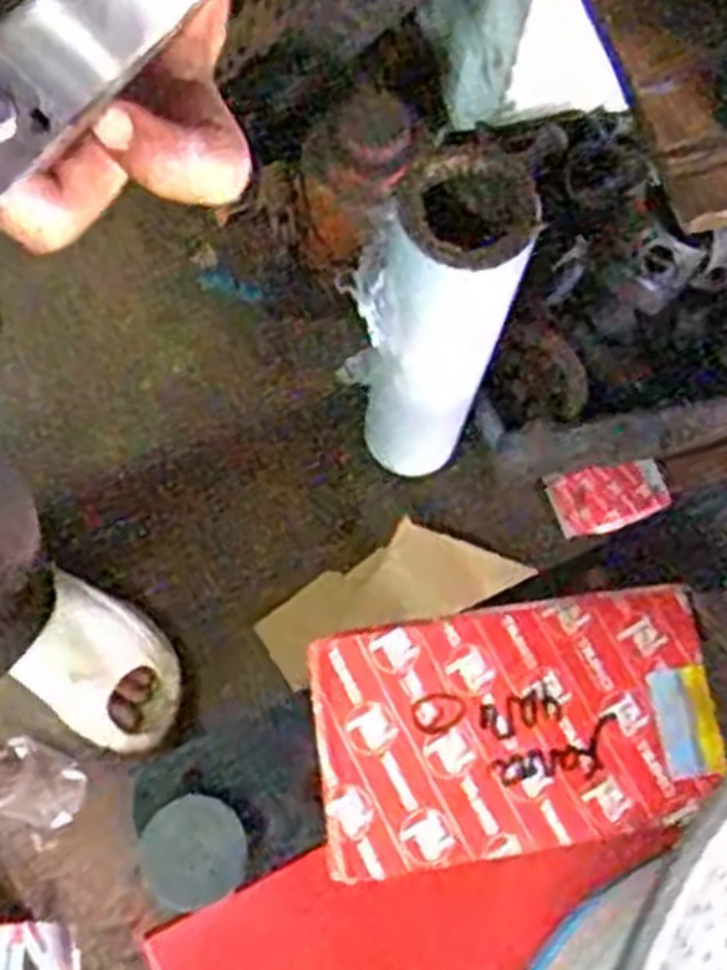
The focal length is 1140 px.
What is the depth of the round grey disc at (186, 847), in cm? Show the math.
Opposite edges: (190, 793), (190, 913)
Real size ≈ 4.7 cm
Size in pixels = 913 - 793 = 120 px
Distance from the camera = focal length × real size / size in pixels = 1140 × 4.7 / 120 = 44.6 cm
